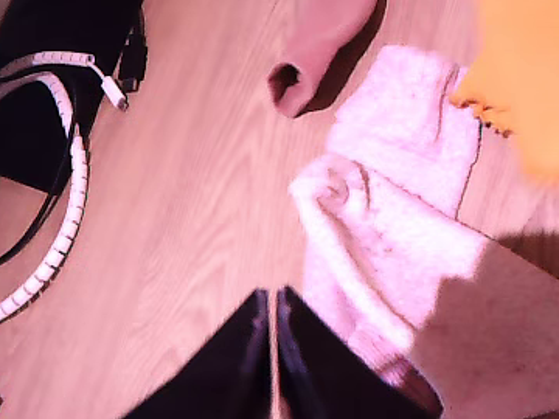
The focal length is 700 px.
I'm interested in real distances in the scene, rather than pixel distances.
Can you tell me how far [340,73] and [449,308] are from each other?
0.173 metres

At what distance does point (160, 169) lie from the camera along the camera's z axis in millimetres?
490

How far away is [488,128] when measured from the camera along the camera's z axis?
37.0 cm

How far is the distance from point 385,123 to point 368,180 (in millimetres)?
35

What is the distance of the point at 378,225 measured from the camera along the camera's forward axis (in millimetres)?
347

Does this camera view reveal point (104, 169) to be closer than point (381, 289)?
No

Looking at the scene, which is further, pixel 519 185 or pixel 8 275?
pixel 8 275

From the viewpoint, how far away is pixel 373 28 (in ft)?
1.398

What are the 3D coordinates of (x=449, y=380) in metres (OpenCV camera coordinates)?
(0.067, 0.068, 0.289)

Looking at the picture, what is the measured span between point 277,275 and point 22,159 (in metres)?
0.267

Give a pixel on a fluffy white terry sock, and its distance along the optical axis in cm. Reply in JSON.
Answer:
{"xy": [424, 259], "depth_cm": 33.3}

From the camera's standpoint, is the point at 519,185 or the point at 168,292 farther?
the point at 168,292

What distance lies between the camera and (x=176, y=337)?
0.440m

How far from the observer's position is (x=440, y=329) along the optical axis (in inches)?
12.09

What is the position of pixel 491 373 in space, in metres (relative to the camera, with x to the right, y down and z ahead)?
(0.087, 0.067, 0.300)

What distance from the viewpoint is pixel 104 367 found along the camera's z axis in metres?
0.464

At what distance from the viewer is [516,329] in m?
0.308

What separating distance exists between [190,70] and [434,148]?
211mm
